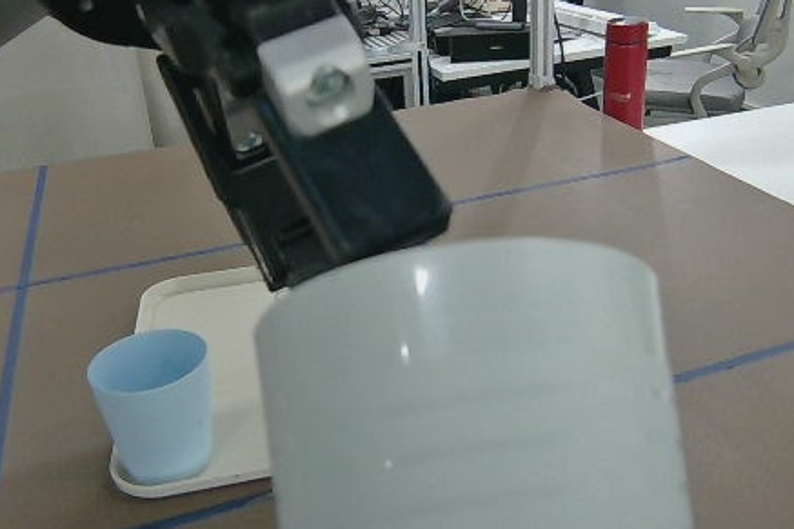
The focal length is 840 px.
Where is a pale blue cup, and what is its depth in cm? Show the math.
Pixel: (168, 429)
Edges: (141, 332), (170, 480)
Apparent size = √((170 - 141)² + (480 - 332)²) = 151 px
Actual size ≈ 10.1 cm
Depth = focal length × actual size / apparent size = 840 × 10.1 / 151 = 56.2 cm
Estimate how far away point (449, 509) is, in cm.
13.0
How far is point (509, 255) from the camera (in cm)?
13.8
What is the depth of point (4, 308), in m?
0.816
